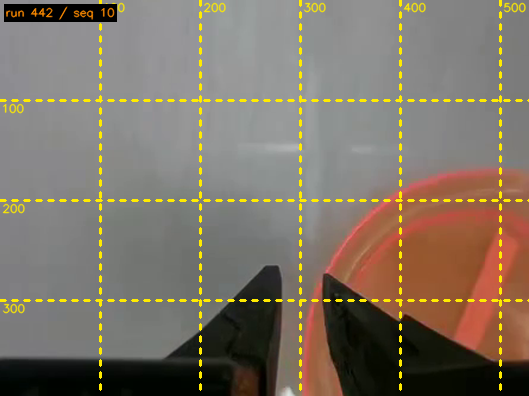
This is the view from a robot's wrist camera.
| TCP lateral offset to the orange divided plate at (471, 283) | 85 millimeters right |
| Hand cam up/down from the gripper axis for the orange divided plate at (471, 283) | Down |
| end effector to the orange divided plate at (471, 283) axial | 53 millimeters |
